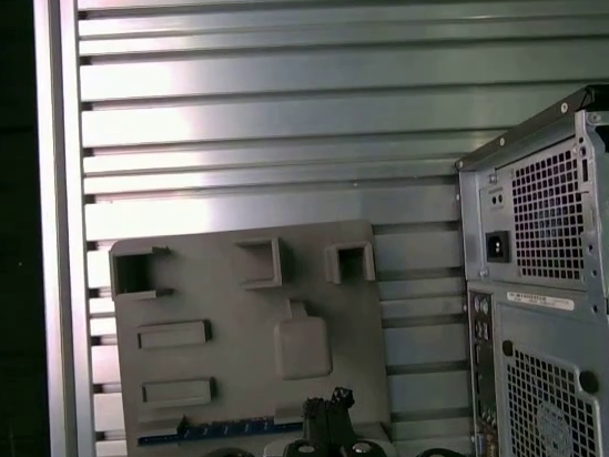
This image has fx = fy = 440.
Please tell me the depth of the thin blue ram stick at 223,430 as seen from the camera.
0.333 m.
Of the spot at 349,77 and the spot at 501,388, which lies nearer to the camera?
The spot at 501,388.
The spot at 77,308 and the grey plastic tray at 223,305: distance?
0.124 m.
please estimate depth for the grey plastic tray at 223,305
0.357 m.
